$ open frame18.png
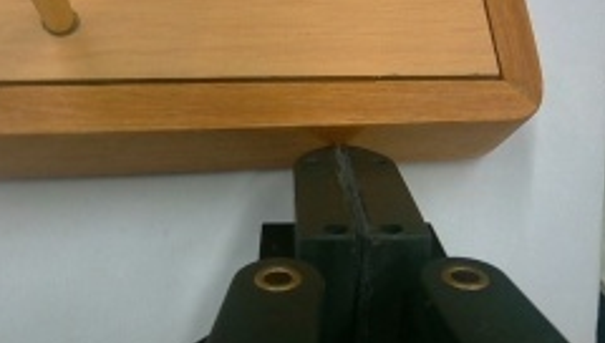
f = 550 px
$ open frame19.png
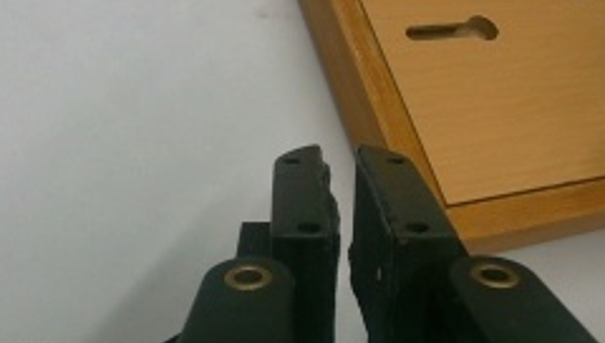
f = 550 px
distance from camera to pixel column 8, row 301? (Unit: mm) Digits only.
119
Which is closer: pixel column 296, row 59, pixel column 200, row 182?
pixel column 200, row 182
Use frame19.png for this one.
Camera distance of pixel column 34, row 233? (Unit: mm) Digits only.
129
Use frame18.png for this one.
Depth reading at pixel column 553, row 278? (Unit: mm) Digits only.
115
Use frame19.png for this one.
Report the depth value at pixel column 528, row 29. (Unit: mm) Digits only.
170
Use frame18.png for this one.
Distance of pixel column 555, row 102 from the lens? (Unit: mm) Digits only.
133
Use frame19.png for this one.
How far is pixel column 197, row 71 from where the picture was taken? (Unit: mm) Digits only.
164
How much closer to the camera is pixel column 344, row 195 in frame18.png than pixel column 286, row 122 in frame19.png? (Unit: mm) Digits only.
77
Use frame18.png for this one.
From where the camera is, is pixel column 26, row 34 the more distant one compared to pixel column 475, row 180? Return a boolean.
false
